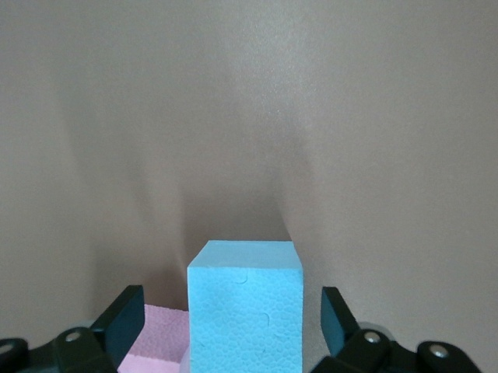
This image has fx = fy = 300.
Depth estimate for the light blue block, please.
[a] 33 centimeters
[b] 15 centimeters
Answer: b
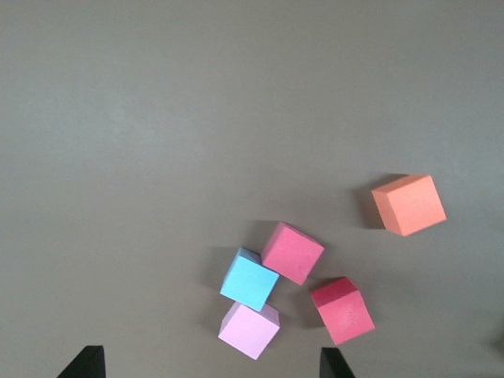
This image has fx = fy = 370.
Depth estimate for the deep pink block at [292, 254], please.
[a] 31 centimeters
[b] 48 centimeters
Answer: b
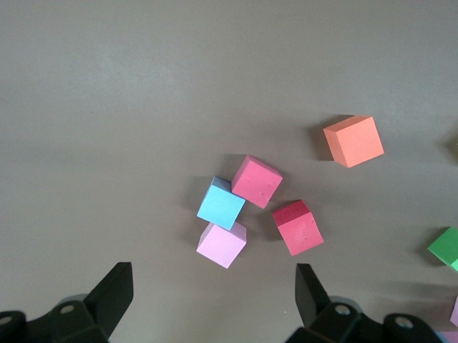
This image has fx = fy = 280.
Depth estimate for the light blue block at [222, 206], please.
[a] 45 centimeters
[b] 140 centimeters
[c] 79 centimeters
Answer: a
